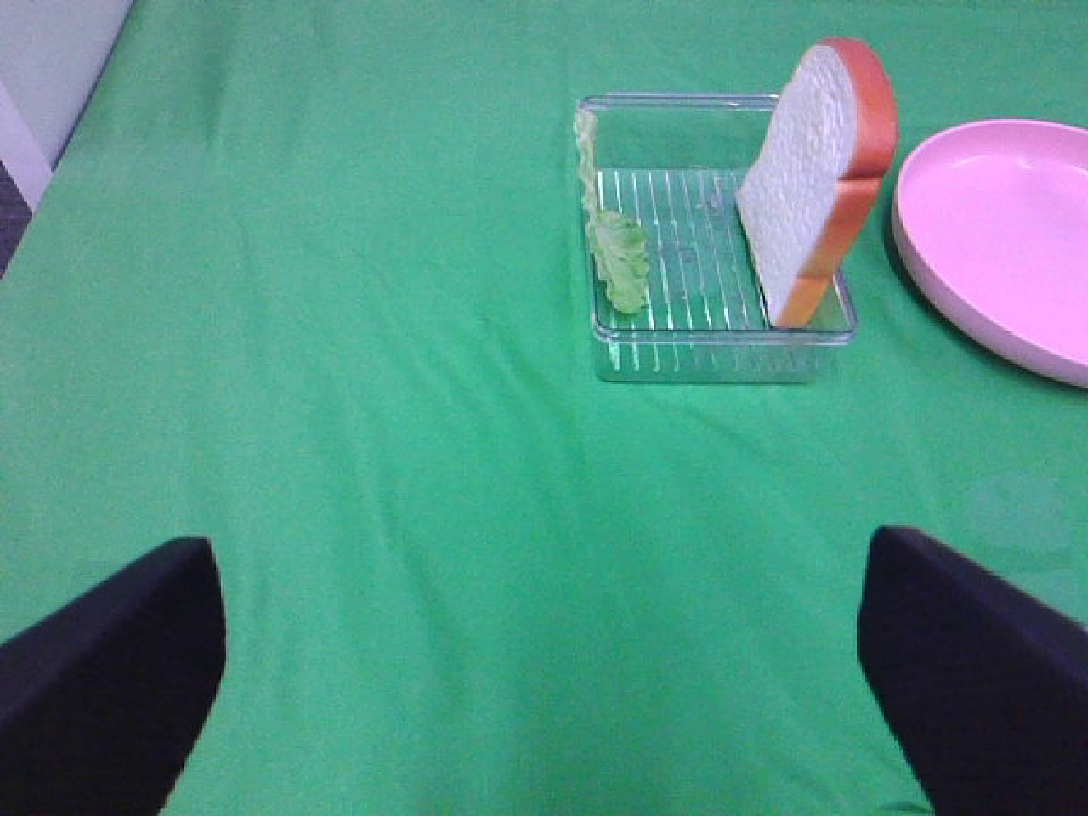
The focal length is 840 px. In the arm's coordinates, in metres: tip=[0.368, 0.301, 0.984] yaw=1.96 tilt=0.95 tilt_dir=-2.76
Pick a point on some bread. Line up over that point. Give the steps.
Bread: pixel (806, 196)
Going straight down, the gripper lands at: (517, 810)
Offset right in the picture: about 0.143 m
Offset up in the picture: about 0.274 m
Picture right, in the arm's axes = (cos(yaw), sin(yaw)) = (cos(1.96), sin(1.96)) = (-0.379, 0.925)
Picture up, in the arm's axes = (-sin(yaw), cos(yaw)) = (-0.925, -0.379)
Move = offset right * picture right + offset up * picture up = 0.143 * (-0.379, 0.925) + 0.274 * (-0.925, -0.379) = (-0.308, 0.028) m
Target = tip + move = (0.368, 0.301) + (-0.308, 0.028) = (0.060, 0.329) m
Length of the move = sqrt((-0.308)^2 + 0.028^2) = 0.309 m
Lined up before moving (within 0.02 m)? 0.309 >= 0.02, so no
